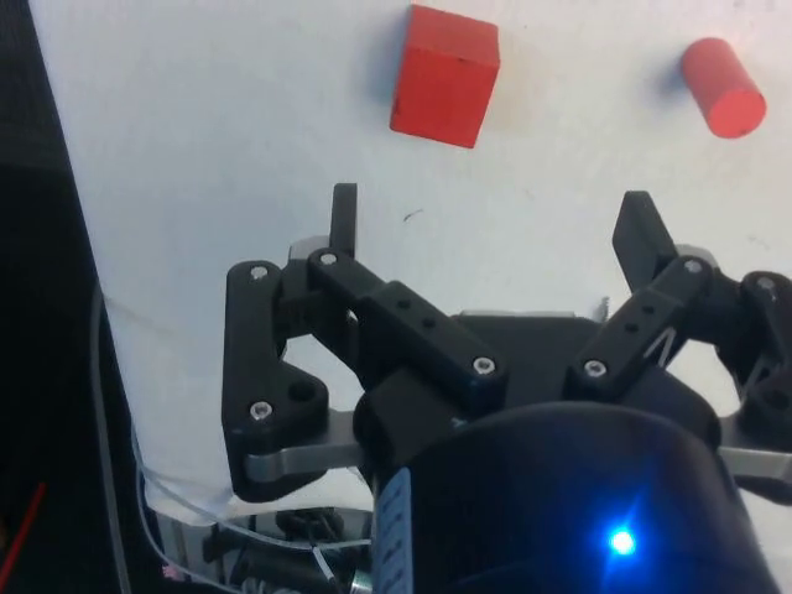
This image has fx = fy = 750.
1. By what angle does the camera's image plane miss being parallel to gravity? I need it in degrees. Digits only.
48
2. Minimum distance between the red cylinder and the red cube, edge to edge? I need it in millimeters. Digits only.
104
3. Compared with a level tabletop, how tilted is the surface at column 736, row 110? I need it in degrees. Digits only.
3
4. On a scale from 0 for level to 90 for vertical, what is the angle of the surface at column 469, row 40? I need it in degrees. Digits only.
89
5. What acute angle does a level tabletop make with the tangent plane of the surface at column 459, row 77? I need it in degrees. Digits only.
3
